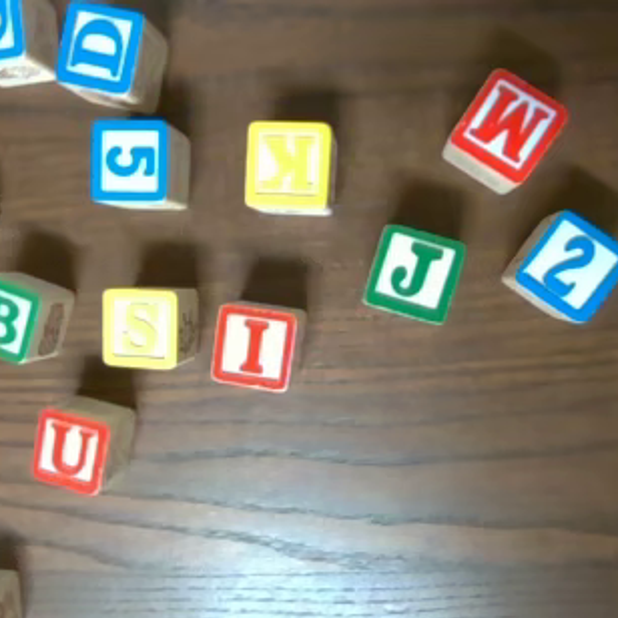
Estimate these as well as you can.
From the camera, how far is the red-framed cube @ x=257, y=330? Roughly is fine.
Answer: around 24cm
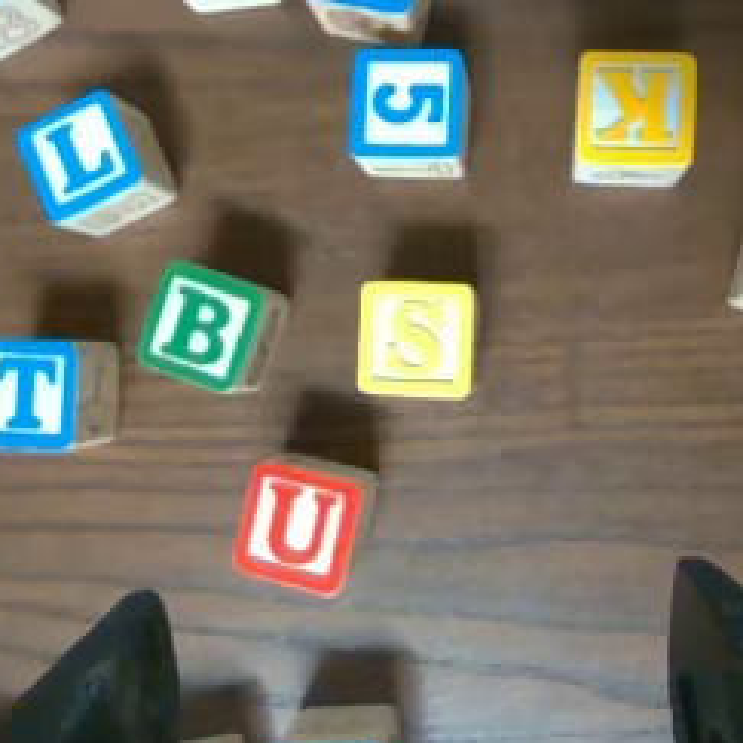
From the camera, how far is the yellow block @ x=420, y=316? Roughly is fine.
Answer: around 26cm
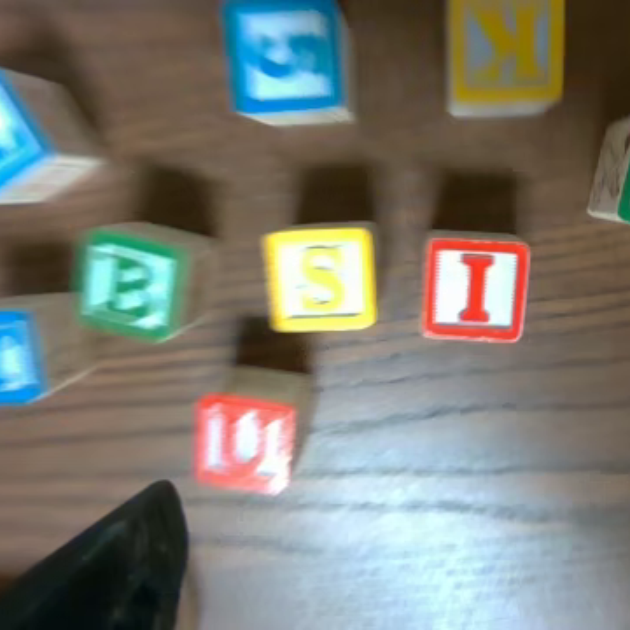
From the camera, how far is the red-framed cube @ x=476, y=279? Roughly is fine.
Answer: around 17cm
